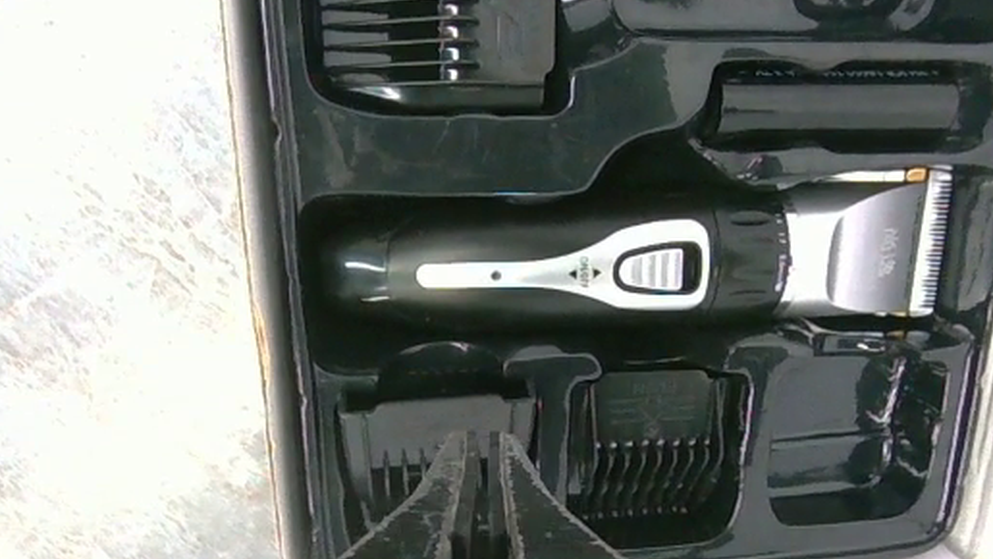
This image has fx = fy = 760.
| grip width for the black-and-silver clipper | 31 mm |
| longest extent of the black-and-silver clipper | 171 mm |
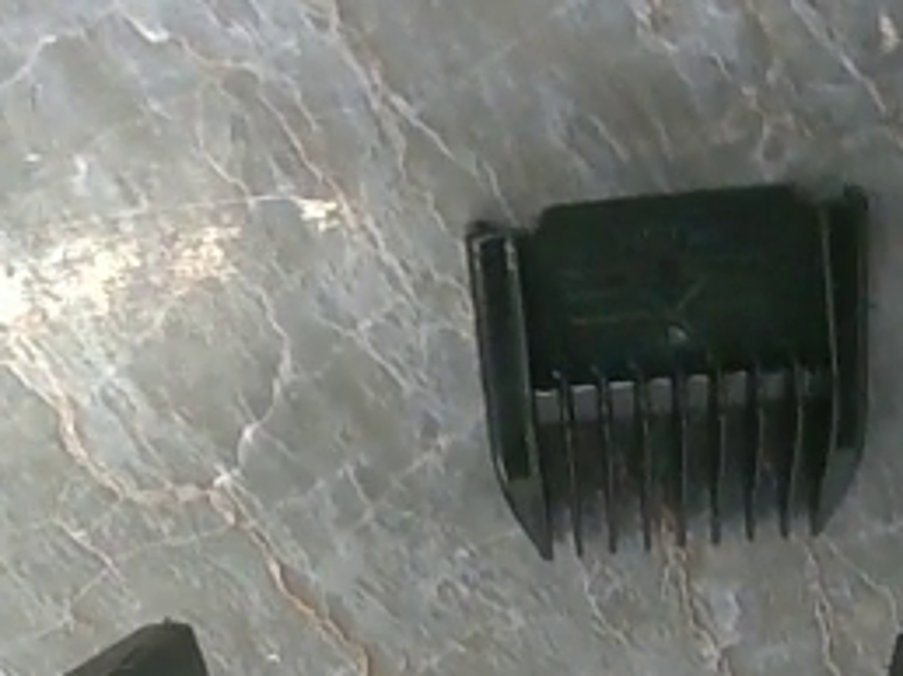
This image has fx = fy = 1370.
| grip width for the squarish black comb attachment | 50 mm |
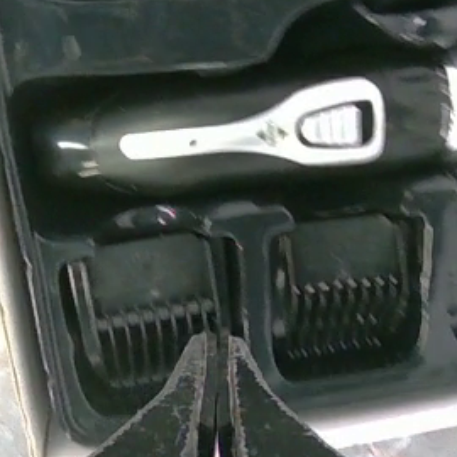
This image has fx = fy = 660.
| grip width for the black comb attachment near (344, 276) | 48 mm |
